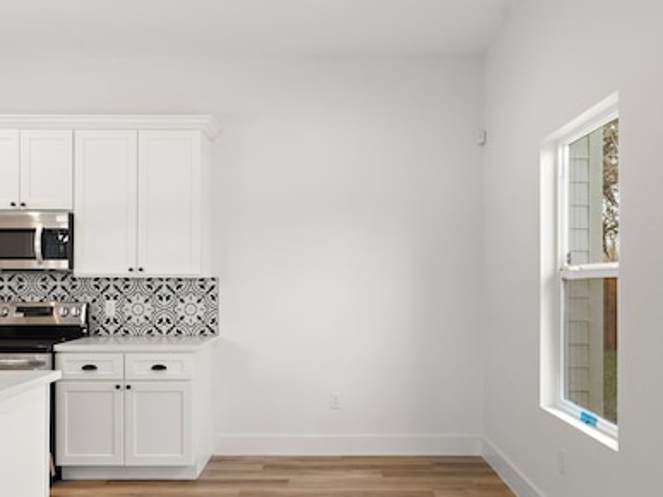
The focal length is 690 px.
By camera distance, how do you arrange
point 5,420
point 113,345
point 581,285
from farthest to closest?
1. point 113,345
2. point 581,285
3. point 5,420

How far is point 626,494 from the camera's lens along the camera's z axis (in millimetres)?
2578

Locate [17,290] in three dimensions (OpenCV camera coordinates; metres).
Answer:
(-2.23, 0.30, 4.89)

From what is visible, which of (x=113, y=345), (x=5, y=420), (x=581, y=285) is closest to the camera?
(x=5, y=420)

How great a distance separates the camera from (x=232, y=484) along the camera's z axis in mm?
4264

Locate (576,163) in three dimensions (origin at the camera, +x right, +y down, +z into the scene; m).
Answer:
(1.25, -0.43, 3.53)

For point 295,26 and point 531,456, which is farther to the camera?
point 295,26

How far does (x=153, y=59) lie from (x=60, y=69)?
26.1 inches

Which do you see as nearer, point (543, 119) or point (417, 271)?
point (543, 119)

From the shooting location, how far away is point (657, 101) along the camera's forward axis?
241 centimetres

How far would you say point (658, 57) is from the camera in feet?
7.85

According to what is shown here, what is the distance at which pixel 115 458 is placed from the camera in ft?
14.1

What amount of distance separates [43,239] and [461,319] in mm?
2948

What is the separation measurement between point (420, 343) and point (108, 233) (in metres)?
2.31

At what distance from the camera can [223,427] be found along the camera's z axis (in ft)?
16.3

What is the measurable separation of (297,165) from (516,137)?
1.62m

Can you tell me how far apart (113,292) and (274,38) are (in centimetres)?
210

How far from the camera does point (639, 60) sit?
8.32ft

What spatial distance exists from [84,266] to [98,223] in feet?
1.00

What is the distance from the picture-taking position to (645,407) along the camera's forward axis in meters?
2.45

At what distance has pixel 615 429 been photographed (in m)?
2.91

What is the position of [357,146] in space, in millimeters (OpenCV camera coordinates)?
(187, -736, 5049)

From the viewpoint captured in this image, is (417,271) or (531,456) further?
(417,271)
